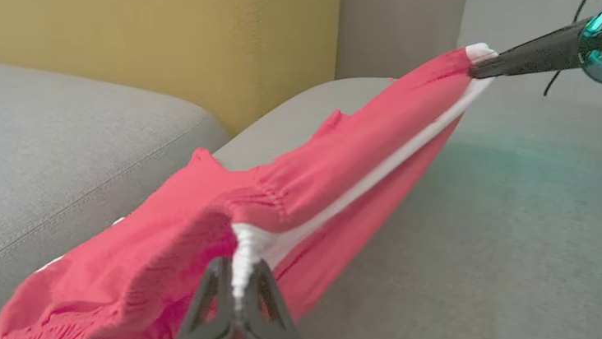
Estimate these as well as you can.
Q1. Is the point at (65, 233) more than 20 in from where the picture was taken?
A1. no

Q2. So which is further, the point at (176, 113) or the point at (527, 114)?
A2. point at (176, 113)

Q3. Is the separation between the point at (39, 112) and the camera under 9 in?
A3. no

